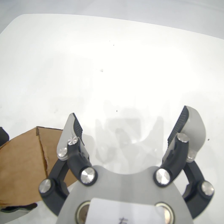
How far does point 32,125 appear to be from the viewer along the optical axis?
9.38 inches

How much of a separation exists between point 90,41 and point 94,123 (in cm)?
23.0

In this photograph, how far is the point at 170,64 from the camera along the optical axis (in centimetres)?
21.1

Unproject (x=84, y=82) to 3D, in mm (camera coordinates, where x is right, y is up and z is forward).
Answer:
(-60, 69, 242)

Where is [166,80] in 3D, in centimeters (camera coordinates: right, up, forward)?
(11.8, 6.7, 20.3)

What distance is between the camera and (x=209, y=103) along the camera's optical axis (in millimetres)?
173

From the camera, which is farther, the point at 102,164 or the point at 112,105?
the point at 112,105

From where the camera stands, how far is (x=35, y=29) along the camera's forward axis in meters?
0.348

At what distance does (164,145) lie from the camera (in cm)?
17.2

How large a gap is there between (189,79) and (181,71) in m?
0.024

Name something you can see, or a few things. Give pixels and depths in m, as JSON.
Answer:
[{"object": "carton", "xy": [21, 165], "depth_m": 0.130}]

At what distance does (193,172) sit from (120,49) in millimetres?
275

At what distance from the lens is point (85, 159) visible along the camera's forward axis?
79mm

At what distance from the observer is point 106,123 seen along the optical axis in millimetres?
204

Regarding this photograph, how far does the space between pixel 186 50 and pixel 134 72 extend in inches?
5.29

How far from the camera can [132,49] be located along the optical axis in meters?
0.242

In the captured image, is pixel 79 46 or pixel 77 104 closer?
pixel 77 104

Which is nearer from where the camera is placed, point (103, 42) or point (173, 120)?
point (173, 120)
